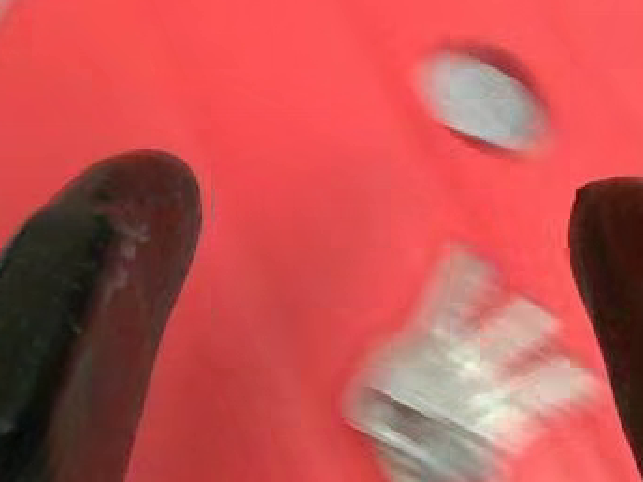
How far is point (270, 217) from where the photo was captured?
0.542 feet

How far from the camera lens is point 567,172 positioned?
17.4 cm

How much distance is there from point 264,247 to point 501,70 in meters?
0.075

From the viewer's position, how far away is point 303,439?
0.479 feet

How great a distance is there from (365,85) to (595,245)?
0.096 metres

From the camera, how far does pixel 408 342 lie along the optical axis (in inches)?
6.04

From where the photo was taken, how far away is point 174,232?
0.090 meters

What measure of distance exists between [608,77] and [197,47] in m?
0.103

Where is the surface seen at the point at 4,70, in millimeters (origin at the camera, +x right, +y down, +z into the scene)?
(-78, -42, 183)

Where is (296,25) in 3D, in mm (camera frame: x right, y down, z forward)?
(-6, -55, 187)

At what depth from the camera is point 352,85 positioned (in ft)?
0.591

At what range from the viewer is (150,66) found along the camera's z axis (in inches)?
7.17

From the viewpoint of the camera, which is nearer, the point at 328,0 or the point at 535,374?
the point at 535,374

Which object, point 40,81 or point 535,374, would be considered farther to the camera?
point 40,81

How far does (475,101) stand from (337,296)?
0.060 metres

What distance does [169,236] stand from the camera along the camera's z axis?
3.43 inches

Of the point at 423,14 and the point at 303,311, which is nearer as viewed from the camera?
the point at 303,311

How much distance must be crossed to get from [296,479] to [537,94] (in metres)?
0.105

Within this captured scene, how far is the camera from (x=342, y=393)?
0.491ft

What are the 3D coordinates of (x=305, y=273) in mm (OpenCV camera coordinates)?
(-3, 7, 159)
